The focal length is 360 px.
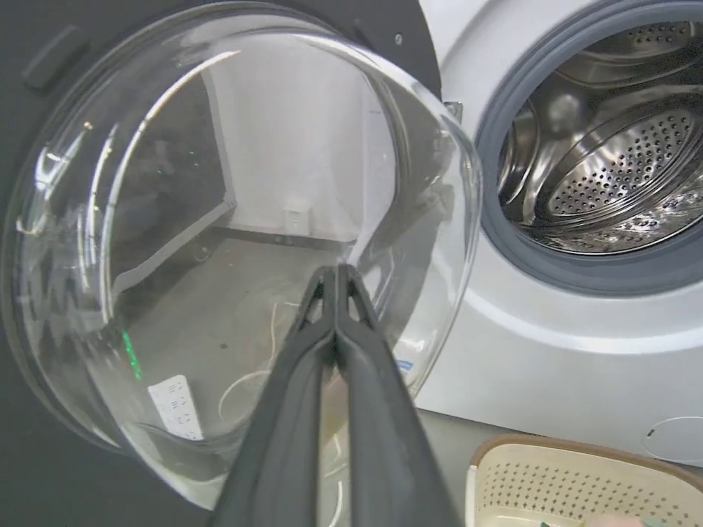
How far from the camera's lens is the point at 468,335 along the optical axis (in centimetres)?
53.1

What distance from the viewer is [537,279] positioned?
47.6cm

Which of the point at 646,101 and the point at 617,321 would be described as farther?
the point at 646,101

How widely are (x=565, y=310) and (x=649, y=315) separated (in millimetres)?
96

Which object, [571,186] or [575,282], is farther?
[571,186]

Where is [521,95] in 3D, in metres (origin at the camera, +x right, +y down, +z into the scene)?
(0.176, -0.175, 0.368)

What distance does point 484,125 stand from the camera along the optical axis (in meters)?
0.394

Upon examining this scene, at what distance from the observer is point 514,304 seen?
501 millimetres

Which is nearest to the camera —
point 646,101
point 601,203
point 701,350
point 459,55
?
point 459,55

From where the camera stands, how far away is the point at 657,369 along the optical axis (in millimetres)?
468

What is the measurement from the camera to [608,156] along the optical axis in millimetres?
665

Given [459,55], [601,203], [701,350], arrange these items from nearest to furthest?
[459,55] < [701,350] < [601,203]

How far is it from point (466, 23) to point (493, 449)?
1.623ft

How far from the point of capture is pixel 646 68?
0.557 meters

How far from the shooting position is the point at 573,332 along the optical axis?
19.47 inches

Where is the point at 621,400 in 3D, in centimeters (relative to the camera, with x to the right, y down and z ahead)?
(38.7, 19.8, 51.2)

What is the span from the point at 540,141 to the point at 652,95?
185mm

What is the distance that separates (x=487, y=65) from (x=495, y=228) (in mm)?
188

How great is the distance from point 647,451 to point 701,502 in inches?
6.35

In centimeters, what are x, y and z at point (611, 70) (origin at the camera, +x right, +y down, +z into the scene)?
(43.7, -32.4, 58.2)

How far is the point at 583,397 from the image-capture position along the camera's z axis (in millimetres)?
529

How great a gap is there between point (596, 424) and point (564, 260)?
0.925 ft

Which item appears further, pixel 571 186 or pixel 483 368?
pixel 571 186
